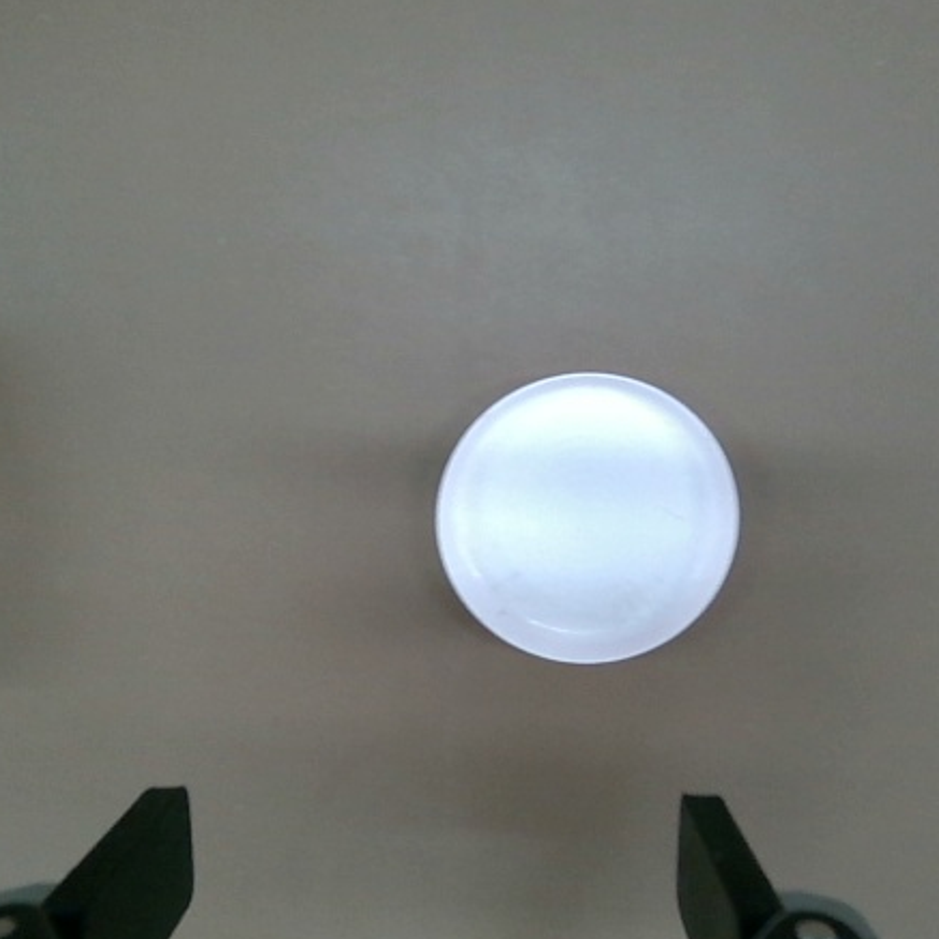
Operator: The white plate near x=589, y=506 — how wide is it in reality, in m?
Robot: It's about 0.185 m across.
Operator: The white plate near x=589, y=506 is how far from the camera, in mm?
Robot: Estimated at 519 mm.
